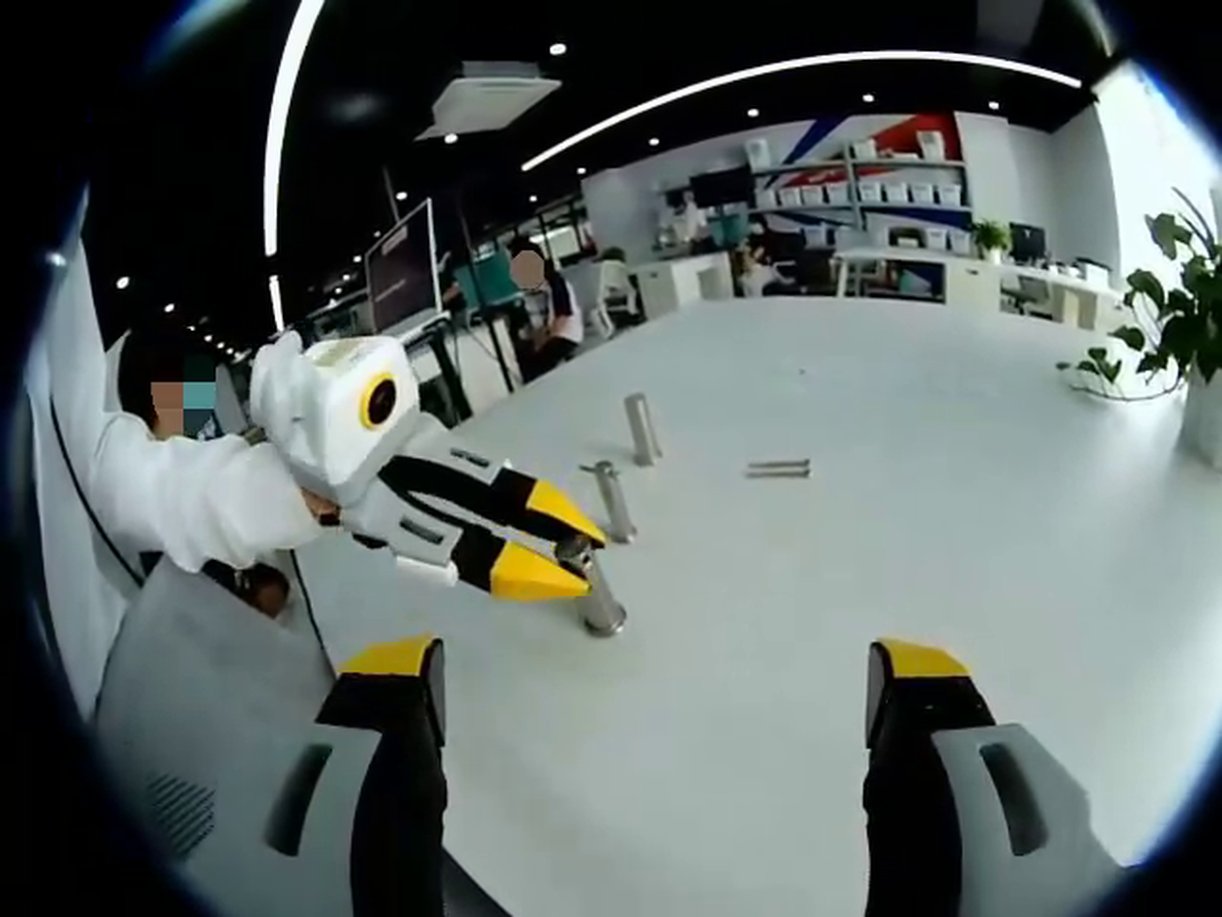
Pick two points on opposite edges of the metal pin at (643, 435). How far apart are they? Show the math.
Actual size ≈ 6.7 cm
Edges: (633, 396), (651, 465)
Size in the image = √((651 - 633)² + (465 - 396)²) = 71 px
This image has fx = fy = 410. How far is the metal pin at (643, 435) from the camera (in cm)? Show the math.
Distance from the camera = focal length × actual size / size in the image = 410 × 6.7 / 71 = 38.7 cm
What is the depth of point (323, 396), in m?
0.13
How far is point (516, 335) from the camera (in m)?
2.25
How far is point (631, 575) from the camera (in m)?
0.26
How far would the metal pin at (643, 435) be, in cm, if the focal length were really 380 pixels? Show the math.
Distance from the camera = focal length × actual size / size in the image = 380 × 6.7 / 71 = 35.9 cm
